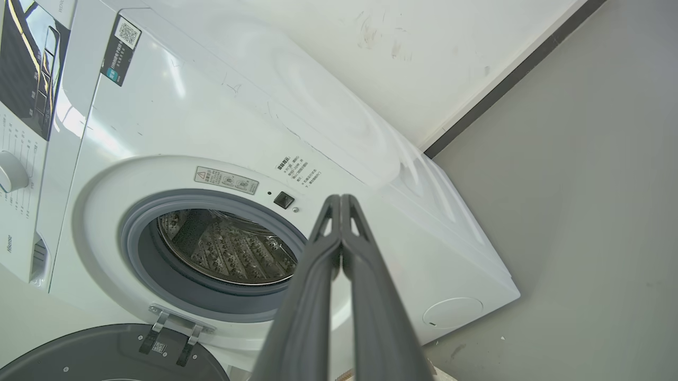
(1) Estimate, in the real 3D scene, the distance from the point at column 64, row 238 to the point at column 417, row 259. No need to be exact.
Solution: Around 22 inches.
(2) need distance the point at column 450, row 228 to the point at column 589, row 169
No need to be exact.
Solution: Around 13 inches.
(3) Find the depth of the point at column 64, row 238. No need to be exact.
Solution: Around 16 inches.
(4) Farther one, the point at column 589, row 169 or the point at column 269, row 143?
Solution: The point at column 589, row 169.
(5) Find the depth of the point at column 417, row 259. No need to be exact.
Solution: Around 16 inches.
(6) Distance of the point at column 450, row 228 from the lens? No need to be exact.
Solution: Around 18 inches.
